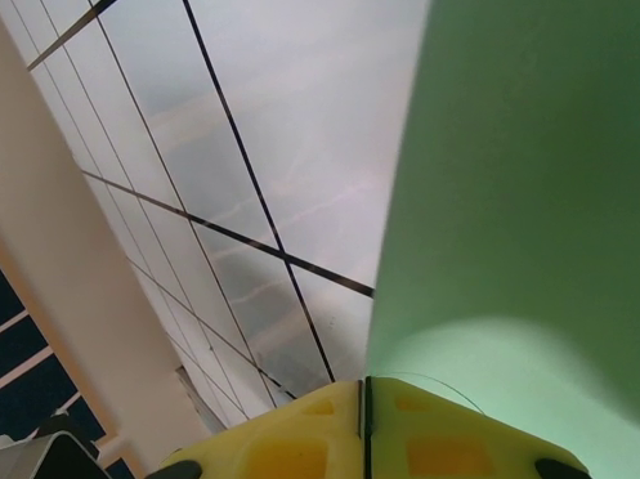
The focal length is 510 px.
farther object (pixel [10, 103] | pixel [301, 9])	pixel [10, 103]
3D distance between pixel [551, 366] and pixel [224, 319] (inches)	9
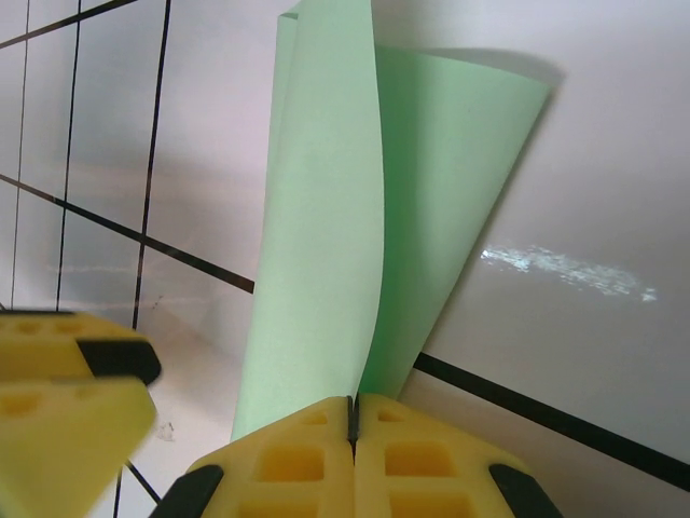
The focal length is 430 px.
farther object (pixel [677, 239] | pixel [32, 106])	pixel [32, 106]
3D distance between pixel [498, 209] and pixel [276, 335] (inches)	2
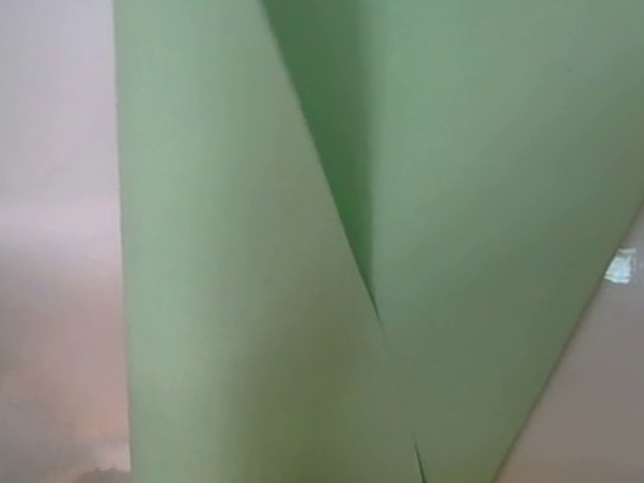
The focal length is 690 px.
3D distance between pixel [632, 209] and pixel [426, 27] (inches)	1
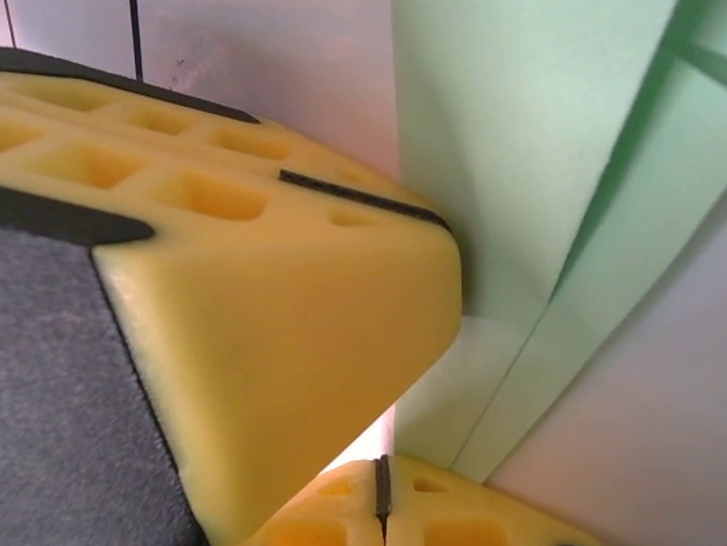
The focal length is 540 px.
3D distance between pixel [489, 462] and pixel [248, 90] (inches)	3
